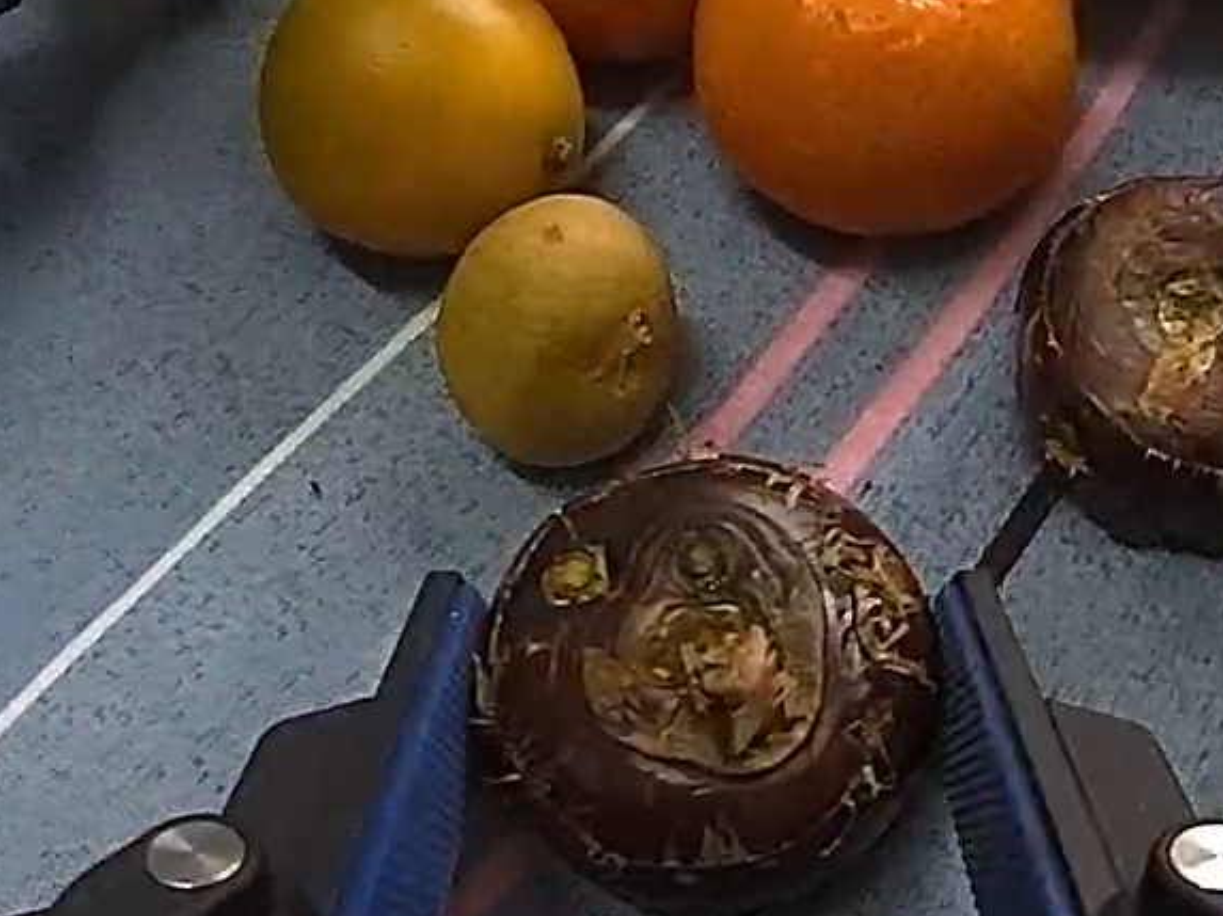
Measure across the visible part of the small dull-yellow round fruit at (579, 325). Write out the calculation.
Real size ≈ 2.5 cm
Opposite edges: (438, 361), (672, 303)
Size in the image = √((672 − 438)² + (361 − 303)²) = 241 px
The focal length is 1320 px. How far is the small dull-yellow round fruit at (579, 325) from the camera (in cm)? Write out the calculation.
Distance from the camera = focal length × real size ÷ size in the image = 1320 × 2.5 ÷ 241 = 13.7 cm
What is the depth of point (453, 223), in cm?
14.8
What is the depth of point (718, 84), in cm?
14.9
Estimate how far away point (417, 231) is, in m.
0.15
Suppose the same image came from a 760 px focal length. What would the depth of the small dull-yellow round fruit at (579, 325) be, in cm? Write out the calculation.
Distance from the camera = focal length × real size ÷ size in the image = 760 × 2.5 ÷ 241 = 7.9 cm
